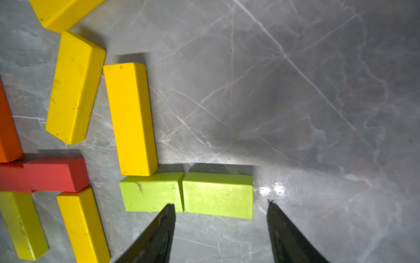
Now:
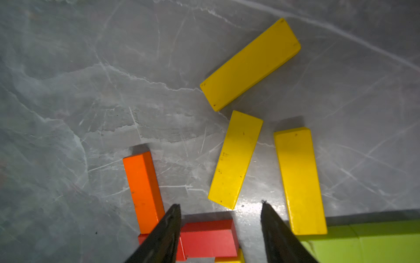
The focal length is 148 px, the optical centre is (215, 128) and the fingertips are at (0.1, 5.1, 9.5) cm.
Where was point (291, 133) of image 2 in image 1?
[117, 65]
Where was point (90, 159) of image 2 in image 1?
out of view
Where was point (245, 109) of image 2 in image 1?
[90, 36]
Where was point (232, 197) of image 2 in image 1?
[67, 131]
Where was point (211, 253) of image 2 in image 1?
[53, 187]
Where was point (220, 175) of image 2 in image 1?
[54, 105]
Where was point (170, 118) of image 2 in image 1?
[16, 36]
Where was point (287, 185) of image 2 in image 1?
[115, 124]
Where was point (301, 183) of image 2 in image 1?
[128, 124]
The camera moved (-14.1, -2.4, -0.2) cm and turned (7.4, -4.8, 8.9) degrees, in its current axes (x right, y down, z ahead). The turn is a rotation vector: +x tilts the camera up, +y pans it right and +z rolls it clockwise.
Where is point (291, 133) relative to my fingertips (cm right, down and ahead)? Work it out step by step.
Same point in image 1: (117, 65)
Lens distortion: small
Corrected for the turn = (117, 65) rotated by (-7.4, 4.8, -8.9) degrees = (131, 102)
Disparity in x = 131 − 291 = -160 px
Pixels from centre = 131 − 215 = -84 px
Depth = (focal length × move right − pixels from centre × move ahead) ÷ disparity = (148 × (-14.1) − (-84) × (-0.2)) ÷ (-160) = (-2086.8 − 16.8) ÷ (-160) = -2103.6 ÷ (-160) = 13.1 cm
Right of the camera = (x − centre x) × depth ÷ focal length = (291 − 215) × 13.1 ÷ 148 = 6.7 cm
Down from the camera = (y − centre y) × depth ÷ focal length = (133 − 128) × 13.1 ÷ 148 = 0.4 cm
From the fingertips = (right, down, depth) − fingertips = (6.7, 0.4, 13.1) − (0.1, 5.1, 9.5) = (6.6, -4.7, 3.6) cm
If I closed now, would that point be between the fingertips? no
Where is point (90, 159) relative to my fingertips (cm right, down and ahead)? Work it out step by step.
Same point in image 1: out of view, so can't triangulate
Depth ≈ 20.4 cm
Right of the camera ≈ -17.4 cm
Down from the camera ≈ 4.0 cm
From the fingertips = (right, down, depth) − fingertips = (-17.4, 4.0, 20.4) − (0.1, 5.1, 9.5) = (-17.5, -1.1, 10.9) cm
If I closed now, would that point be between the fingertips? no
